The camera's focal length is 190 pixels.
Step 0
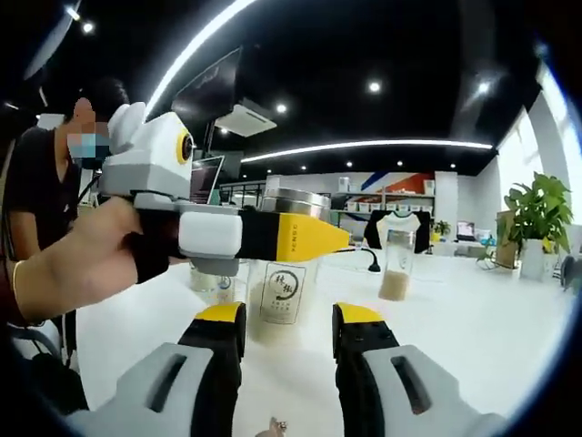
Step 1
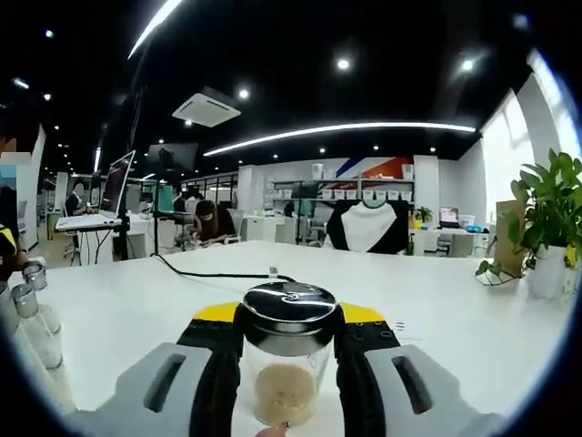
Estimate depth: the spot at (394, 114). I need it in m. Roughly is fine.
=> 3.0 metres
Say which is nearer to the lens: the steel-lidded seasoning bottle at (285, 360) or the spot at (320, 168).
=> the steel-lidded seasoning bottle at (285, 360)
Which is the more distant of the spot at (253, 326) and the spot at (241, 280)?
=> the spot at (241, 280)
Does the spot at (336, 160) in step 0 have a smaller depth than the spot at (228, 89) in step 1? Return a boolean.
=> false
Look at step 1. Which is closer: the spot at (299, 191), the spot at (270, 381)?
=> the spot at (270, 381)
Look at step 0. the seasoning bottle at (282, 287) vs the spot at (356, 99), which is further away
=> the spot at (356, 99)
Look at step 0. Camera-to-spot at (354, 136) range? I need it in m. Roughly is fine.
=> 3.9 metres
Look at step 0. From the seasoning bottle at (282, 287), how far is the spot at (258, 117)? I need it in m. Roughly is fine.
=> 3.3 metres
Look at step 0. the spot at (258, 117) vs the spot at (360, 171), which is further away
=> the spot at (360, 171)
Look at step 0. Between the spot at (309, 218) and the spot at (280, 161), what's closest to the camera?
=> the spot at (309, 218)
